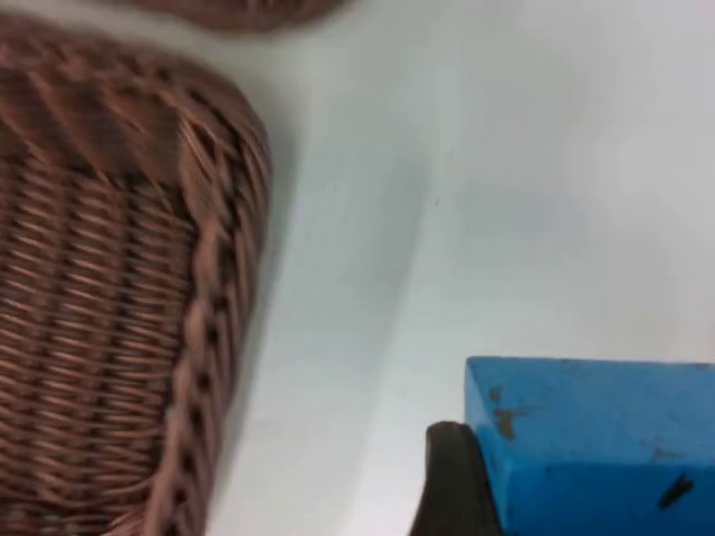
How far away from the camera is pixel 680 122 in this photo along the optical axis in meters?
0.249

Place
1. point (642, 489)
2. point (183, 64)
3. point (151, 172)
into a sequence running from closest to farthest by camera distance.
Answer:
point (642, 489) < point (183, 64) < point (151, 172)

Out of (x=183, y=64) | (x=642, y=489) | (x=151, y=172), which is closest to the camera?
(x=642, y=489)

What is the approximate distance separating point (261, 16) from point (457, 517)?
153 millimetres

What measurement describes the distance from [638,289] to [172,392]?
0.573ft

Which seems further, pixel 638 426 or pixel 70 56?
pixel 70 56

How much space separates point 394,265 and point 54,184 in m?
0.130

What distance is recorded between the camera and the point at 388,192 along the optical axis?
0.845 ft

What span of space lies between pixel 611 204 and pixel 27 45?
200 mm

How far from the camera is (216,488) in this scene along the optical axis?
26.3 cm

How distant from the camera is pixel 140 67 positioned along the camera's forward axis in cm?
19.5

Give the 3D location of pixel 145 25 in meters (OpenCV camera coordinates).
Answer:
(-0.080, -0.100, 0.261)

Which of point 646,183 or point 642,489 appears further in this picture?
point 646,183

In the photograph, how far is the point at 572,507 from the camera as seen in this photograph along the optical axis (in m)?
0.086

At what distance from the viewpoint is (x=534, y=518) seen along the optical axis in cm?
8.7

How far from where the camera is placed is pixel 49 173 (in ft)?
0.833

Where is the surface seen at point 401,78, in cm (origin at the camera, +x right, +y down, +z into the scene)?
(1.7, -7.8, 25.6)

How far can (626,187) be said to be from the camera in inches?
9.87

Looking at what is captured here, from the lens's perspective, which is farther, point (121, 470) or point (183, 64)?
point (121, 470)

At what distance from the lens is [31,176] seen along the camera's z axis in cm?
25.5

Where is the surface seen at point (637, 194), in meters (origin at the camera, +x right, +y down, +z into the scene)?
(0.103, -0.034, 0.250)

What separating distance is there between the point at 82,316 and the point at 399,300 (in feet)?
0.387

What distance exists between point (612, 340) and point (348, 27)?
0.152 metres
